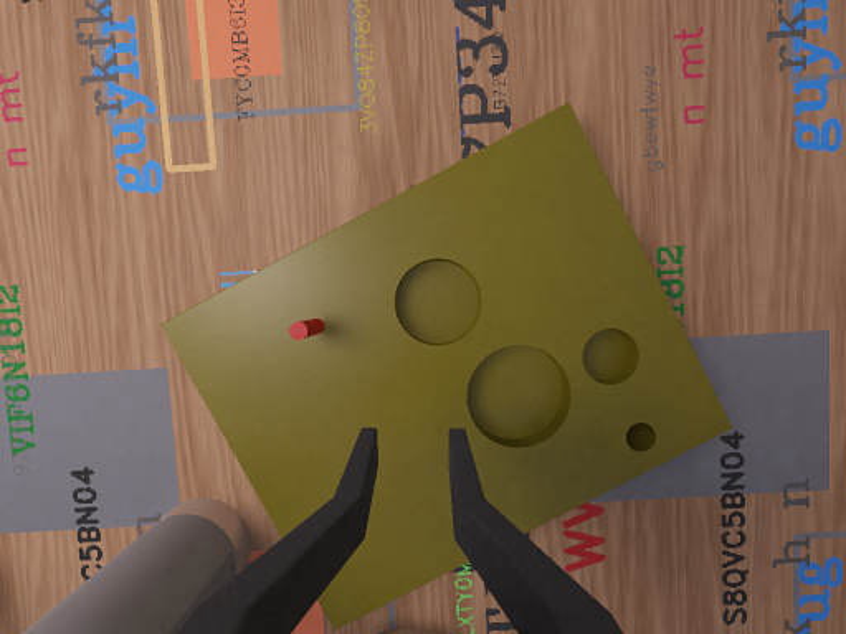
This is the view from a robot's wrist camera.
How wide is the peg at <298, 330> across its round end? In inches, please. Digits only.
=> 0.3
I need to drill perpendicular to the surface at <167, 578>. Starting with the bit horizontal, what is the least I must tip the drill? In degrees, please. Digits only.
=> 0
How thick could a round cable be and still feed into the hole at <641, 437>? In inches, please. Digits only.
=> 0.6
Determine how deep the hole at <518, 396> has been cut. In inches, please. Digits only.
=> 0.4
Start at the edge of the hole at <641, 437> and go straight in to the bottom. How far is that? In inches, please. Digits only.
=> 0.6
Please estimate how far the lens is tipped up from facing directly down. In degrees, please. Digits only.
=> 3
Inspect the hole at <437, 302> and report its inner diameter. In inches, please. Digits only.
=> 1.6
